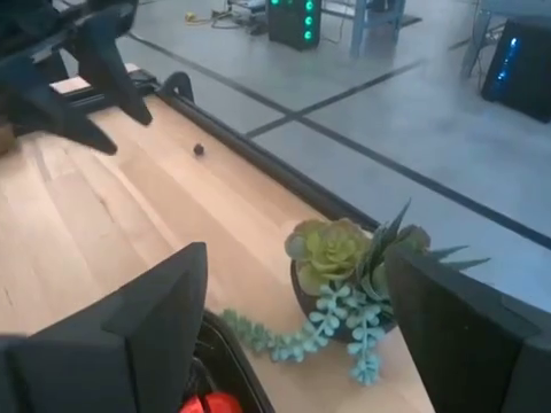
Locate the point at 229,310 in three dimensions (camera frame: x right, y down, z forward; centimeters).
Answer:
(-4.2, 9.3, 33.4)

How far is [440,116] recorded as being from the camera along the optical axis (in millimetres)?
2302

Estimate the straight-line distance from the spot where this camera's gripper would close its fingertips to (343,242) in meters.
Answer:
0.191

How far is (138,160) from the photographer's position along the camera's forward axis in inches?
21.07

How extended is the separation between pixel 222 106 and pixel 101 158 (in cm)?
206.1

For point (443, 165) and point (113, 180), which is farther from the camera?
point (443, 165)

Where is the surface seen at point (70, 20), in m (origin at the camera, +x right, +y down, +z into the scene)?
(-0.141, -0.128, 0.251)

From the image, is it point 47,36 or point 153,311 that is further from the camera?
point 47,36

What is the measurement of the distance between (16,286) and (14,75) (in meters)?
0.243

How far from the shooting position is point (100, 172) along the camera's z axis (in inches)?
20.25

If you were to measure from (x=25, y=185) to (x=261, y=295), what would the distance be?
0.371 metres

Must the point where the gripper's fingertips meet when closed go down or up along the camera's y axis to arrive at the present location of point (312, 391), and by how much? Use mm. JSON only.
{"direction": "down", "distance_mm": 124}

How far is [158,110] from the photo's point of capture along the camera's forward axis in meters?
0.653

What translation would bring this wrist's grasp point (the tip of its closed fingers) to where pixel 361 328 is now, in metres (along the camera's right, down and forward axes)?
(0.051, 0.066, 0.149)

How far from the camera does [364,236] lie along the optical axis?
12.20 inches

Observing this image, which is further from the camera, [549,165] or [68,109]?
[549,165]

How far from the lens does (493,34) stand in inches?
101.93

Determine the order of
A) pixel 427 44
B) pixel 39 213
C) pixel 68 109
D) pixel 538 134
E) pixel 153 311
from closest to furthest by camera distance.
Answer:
pixel 153 311 → pixel 68 109 → pixel 39 213 → pixel 538 134 → pixel 427 44

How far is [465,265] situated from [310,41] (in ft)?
10.855

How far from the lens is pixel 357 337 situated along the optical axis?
0.257 metres

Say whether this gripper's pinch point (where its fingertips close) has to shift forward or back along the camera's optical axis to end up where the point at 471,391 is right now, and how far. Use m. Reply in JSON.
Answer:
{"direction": "back", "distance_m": 0.039}

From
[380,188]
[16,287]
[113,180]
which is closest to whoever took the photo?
[16,287]

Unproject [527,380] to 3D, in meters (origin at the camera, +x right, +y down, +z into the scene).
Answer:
(0.038, 0.026, 0.058)

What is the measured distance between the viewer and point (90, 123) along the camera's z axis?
9.65 inches

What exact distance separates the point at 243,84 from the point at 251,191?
245.9 centimetres

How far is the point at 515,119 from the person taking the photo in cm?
224.0

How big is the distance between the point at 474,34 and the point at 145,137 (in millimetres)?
2755
